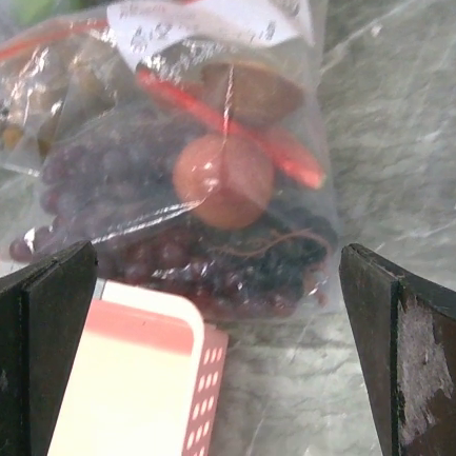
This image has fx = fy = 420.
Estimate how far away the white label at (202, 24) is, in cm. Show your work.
Physical size ≈ 12.8 cm
Edge pixels: (115, 36), (308, 10)
Size in pixels = √((308 − 115)² + (36 − 10)²) = 195 px
Depth = focal length × physical size ÷ size in pixels = 420 × 12.8 ÷ 195 = 27.6 cm
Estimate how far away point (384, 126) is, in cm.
31.0
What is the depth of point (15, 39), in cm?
28.5
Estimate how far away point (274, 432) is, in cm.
26.6
